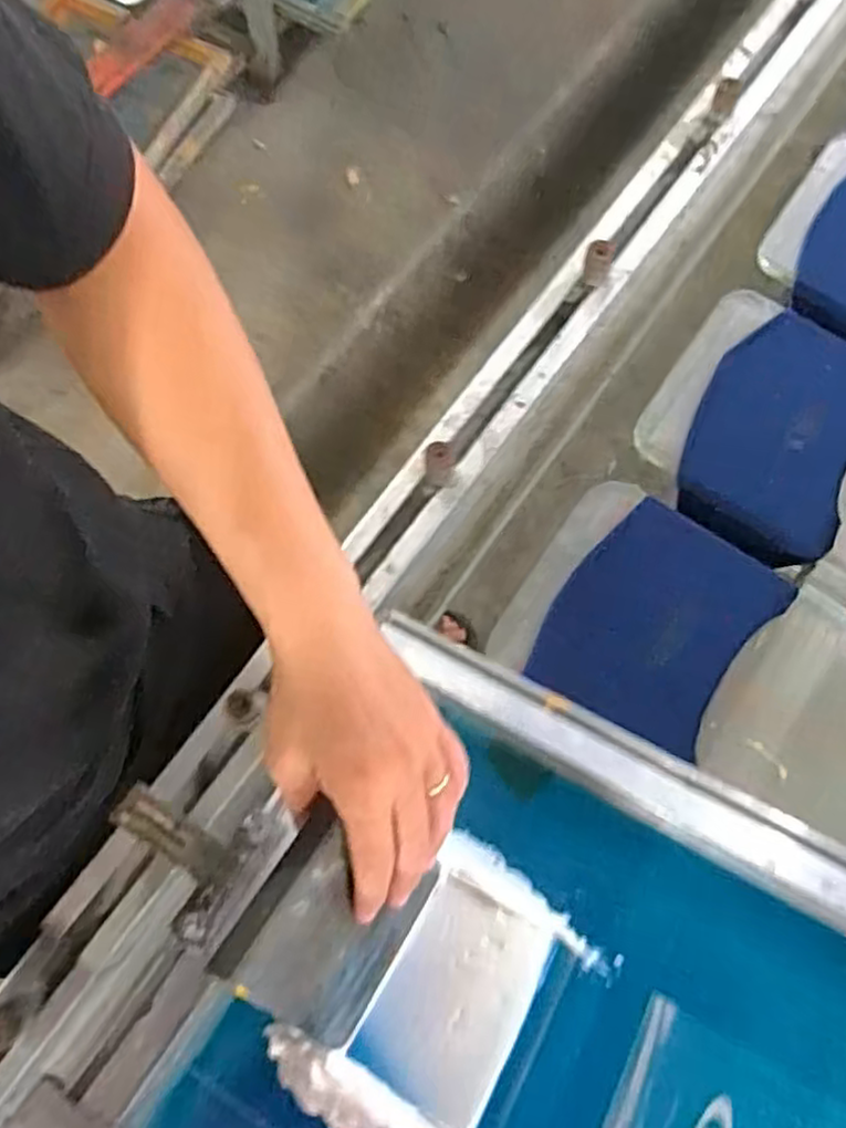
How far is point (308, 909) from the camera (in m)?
0.405
